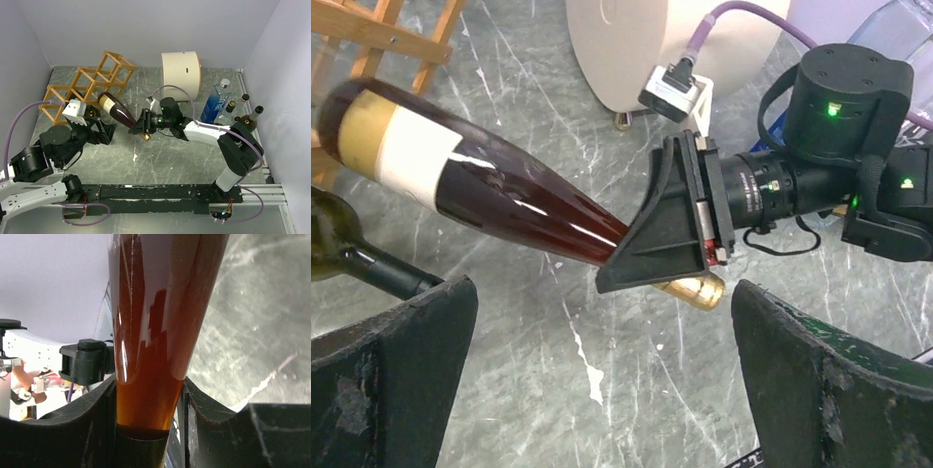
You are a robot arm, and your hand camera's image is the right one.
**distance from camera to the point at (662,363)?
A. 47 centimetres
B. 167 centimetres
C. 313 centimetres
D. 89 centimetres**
A

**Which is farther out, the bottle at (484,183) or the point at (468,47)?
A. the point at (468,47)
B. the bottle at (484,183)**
A

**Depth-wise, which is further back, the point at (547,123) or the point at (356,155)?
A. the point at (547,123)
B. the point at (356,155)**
A

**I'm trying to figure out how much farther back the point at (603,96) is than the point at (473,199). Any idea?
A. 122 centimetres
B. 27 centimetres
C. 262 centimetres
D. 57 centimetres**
B

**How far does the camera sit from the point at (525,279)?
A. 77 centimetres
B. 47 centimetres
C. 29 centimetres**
B

